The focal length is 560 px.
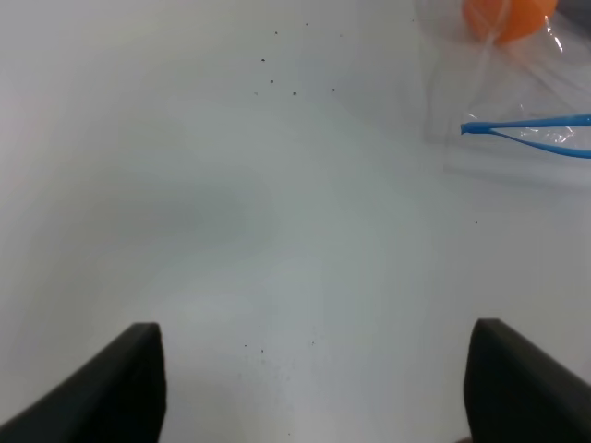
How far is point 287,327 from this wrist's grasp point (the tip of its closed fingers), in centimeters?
25.0

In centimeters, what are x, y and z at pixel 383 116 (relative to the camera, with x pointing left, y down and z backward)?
(-6.9, -9.1, -46.8)

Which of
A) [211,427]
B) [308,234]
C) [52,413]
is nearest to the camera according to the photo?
[52,413]

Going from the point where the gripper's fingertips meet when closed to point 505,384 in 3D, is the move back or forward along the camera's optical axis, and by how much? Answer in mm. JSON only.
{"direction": "back", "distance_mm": 21}

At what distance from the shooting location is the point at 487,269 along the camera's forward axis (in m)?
0.402

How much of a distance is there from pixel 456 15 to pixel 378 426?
0.392 meters

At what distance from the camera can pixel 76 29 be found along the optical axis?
49.5 centimetres

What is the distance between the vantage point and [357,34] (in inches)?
20.30

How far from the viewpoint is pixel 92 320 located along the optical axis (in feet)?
1.194

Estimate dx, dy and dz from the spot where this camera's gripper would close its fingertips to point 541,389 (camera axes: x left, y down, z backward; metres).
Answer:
(-0.035, -0.004, 0.033)

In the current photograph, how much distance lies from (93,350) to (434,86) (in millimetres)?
345

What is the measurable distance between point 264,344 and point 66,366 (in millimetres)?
122

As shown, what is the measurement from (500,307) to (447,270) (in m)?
0.043

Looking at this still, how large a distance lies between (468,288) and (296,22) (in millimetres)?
288

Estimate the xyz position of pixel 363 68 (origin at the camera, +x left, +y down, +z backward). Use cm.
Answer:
(-5.5, -13.8, -49.4)

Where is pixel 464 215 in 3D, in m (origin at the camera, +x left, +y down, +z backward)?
(-0.124, -0.007, -0.425)

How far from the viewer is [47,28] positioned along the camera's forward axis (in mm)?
493

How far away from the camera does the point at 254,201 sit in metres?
0.418

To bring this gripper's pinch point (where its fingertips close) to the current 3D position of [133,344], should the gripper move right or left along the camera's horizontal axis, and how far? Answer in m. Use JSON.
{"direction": "left", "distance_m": 0.035}

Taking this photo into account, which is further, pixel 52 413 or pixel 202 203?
pixel 202 203

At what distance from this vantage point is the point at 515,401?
0.325ft

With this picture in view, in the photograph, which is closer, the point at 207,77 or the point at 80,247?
the point at 80,247

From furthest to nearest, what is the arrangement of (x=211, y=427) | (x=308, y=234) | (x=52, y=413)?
1. (x=308, y=234)
2. (x=211, y=427)
3. (x=52, y=413)

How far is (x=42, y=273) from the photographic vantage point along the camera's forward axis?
0.378 m

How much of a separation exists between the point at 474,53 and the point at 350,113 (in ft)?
0.461

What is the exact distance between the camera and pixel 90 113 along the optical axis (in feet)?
1.472
